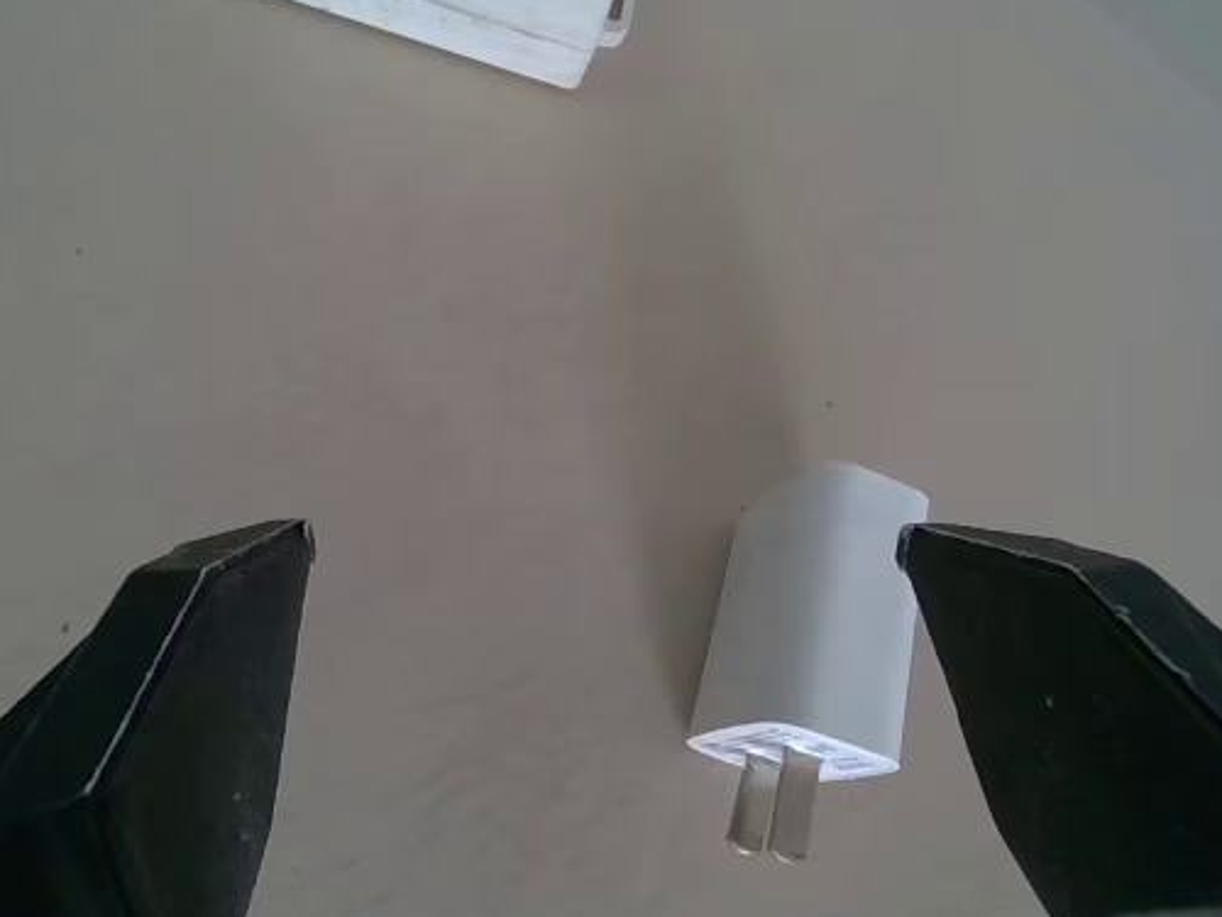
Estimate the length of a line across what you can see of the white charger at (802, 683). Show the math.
Physical size ≈ 7.4 cm
Edges: (778, 856), (834, 464)
Size in the image = √((834 - 778)² + (856 - 464)²) = 396 px
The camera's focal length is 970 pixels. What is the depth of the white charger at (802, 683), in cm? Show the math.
Depth = focal length × physical size / size in the image = 970 × 7.4 / 396 = 18.1 cm
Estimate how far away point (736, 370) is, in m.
0.214
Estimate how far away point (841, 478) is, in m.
0.189
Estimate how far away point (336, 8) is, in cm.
21.6
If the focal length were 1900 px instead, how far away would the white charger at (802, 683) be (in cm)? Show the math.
Depth = focal length × physical size / size in the image = 1900 × 7.4 / 396 = 35.5 cm
